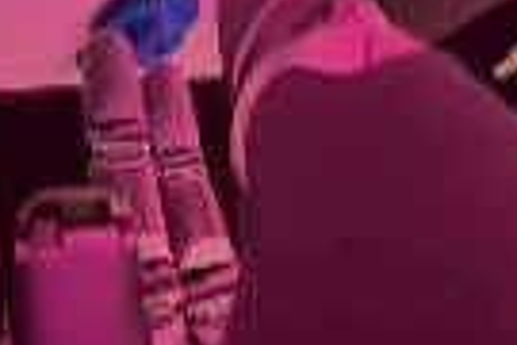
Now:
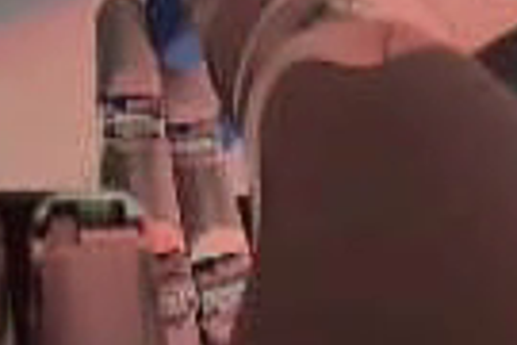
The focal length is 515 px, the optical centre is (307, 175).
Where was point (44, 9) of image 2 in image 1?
out of view
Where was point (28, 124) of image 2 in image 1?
out of view
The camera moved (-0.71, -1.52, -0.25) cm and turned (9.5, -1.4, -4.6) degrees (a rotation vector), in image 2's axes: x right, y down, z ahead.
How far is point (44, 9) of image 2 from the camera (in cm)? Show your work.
In image 1: out of view, so can't triangulate
Depth ≈ 15.6 cm
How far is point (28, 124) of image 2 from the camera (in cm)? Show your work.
In image 1: out of view, so can't triangulate
Depth ≈ 21.1 cm
